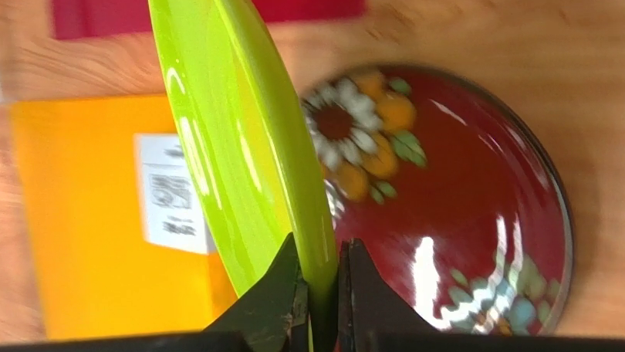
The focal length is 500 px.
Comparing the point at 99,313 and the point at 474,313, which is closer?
the point at 474,313

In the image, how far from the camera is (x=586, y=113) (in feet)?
0.65

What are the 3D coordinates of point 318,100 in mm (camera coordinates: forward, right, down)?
(244, 3, -37)

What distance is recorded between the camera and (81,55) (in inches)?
14.20

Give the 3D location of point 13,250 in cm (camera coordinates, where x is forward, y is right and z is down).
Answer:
(46.5, -27.6, 6.9)

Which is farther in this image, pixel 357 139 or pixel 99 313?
pixel 99 313

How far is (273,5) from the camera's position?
0.875 ft

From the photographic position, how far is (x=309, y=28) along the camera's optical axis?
0.26m

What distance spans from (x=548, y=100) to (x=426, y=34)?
0.06 metres

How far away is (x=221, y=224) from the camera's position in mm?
227

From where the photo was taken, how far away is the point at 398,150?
0.764 ft

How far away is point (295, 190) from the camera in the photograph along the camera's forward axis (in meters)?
0.10

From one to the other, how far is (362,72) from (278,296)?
0.503ft

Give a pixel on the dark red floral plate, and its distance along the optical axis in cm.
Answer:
(457,211), 22.2 cm

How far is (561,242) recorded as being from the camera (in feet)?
0.63

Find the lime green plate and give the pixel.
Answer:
[224, 107]

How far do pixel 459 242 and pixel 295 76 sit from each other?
0.12m

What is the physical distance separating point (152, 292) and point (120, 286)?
0.125 ft

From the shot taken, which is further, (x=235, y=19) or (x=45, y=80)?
(x=45, y=80)
